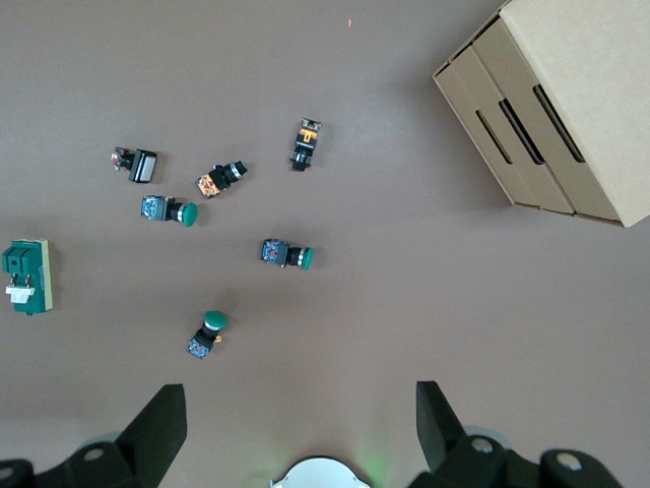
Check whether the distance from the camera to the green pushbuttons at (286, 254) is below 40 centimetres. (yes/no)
no
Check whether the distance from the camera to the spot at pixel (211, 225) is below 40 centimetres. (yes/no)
no
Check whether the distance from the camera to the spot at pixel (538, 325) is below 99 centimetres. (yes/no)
yes
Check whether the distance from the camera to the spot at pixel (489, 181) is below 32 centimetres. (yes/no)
no
